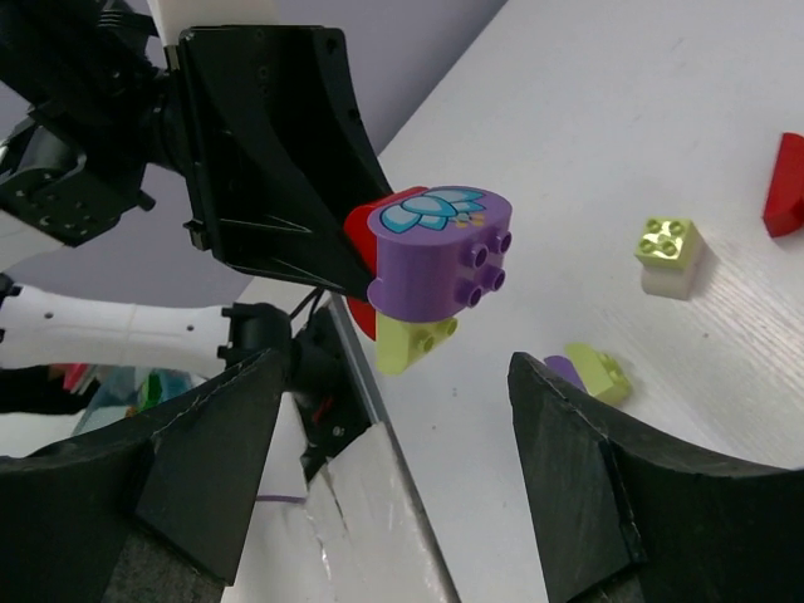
1. If a rail moved the gripper sideways until it reached the red wedge, would it carry the gripper left or right in the camera image?
right
2. Would a small move of the gripper to the camera's left take it farther from the red wedge?
yes
3. Is it true that the yellow-green stud brick at pixel (x=667, y=239) is anywhere but the left half of the image?
yes
